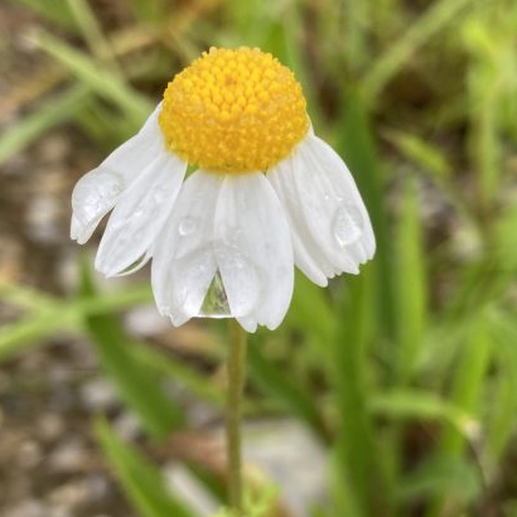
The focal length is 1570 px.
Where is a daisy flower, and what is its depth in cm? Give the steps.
Location: (226, 196)
Edges: (71, 202), (354, 188)
Size in pixels = √((354 − 71)² + (202 − 188)²) = 283 px
Physical size ≈ 1.9 cm
Depth = focal length × physical size ÷ size in pixels = 1570 × 1.9 ÷ 283 = 10.5 cm
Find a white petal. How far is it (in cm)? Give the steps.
Location: (254, 251)
Edges: (243, 174), (265, 327)
Size in pixels = √((265 − 243)² + (327 − 174)²) = 155 px
Physical size ≈ 1.0 cm
Depth = focal length × physical size ÷ size in pixels = 1570 × 1.0 ÷ 155 = 10.1 cm
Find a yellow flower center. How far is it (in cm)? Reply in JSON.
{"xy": [233, 111], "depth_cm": 10.4}
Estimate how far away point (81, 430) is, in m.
0.199
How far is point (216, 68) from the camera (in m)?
0.105
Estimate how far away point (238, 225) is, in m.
0.106
